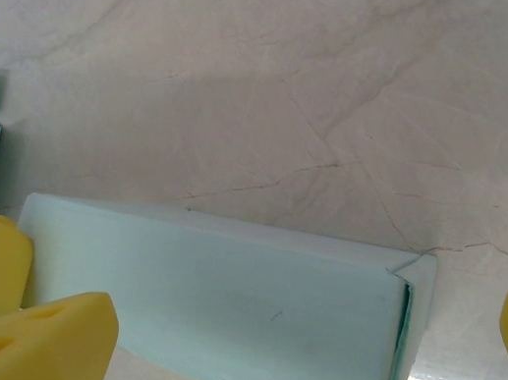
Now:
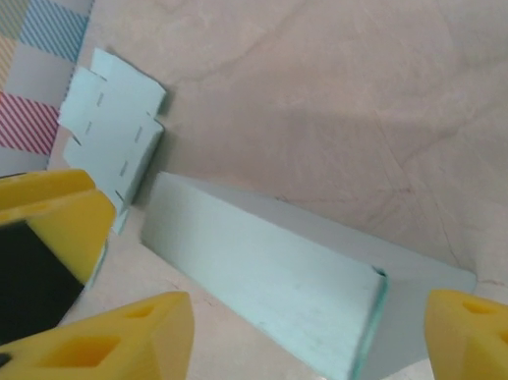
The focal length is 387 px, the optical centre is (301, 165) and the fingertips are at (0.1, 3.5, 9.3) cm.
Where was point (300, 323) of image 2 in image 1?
[287, 367]
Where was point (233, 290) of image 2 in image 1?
[167, 340]
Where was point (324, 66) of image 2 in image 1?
[209, 28]
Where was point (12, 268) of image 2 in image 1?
out of view
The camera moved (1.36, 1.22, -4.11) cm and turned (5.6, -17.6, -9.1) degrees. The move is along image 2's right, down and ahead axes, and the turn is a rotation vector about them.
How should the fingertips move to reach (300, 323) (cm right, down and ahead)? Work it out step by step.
Same point in image 1: (287, 367)
Lens distortion: small
Without the rotation = (287, 367) rotated by (-5.6, 17.6, 9.1) degrees = (372, 428)
Parallax in y = 428 − 323 = 105 px
Pixels from centre = 428 − 165 = 263 px
Depth = (focal length × move down − pixels from centre × move ahead) / parallax = (387 × 1.22 − 263 × (-4.11)) / 105 = (472.14 − (-1080.93)) / 105 = 1553.07 / 105 = 14.8 cm
Right of the camera = (x − centre x) × depth / focal length = (300 − 301) × 14.8 / 387 = 0.0 cm
Down from the camera = (y − centre y) × depth / focal length = (323 − 165) × 14.8 / 387 = 6.0 cm
Offset = (right, down, depth) − fingertips = (0.0, 6.0, 14.8) − (0.1, 3.5, 9.3) = (-0.1, 2.5, 5.5) cm
Between the fingers? no
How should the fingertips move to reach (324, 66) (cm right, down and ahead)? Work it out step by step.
Same point in image 1: (209, 28)
Lens distortion: small
Without the rotation = (209, 28) rotated by (-5.6, 17.6, 9.1) degrees = (349, 68)
Parallax in x = 349 − 324 = 25 px
Pixels from centre = 349 − 301 = 48 px
Depth = (focal length × move right − pixels from centre × move ahead) / parallax = (387 × 1.36 − 48 × (-4.11)) / 25 = (526.32 − (-197.28)) / 25 = 723.6 / 25 = 28.9 cm
Right of the camera = (x − centre x) × depth / focal length = (324 − 301) × 28.9 / 387 = 1.7 cm
Down from the camera = (y − centre y) × depth / focal length = (66 − 165) × 28.9 / 387 = -7.4 cm
Offset = (right, down, depth) − fingertips = (1.7, -7.4, 28.9) − (0.1, 3.5, 9.3) = (1.6, -10.9, 19.6) cm
Between the fingers? no
